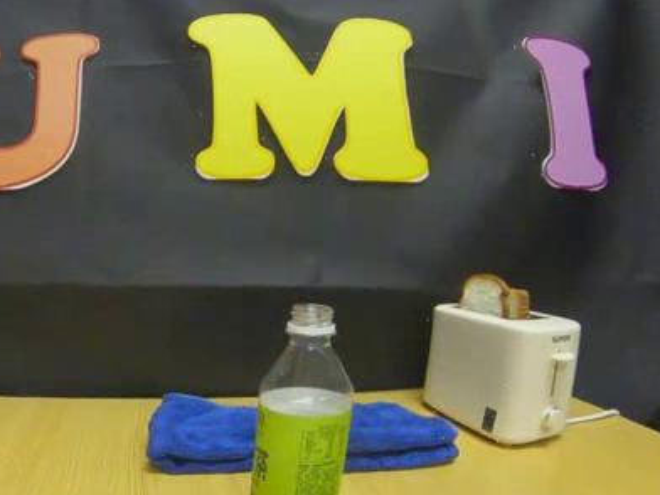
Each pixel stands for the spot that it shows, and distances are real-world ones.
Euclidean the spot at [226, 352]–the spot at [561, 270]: 22.5 in
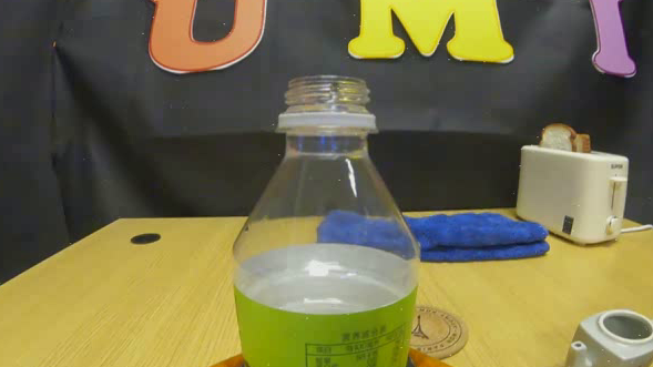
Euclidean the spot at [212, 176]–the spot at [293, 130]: 23.0 in
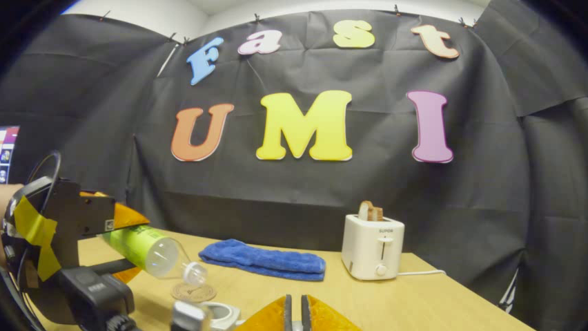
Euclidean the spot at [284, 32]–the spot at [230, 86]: 18.2 in
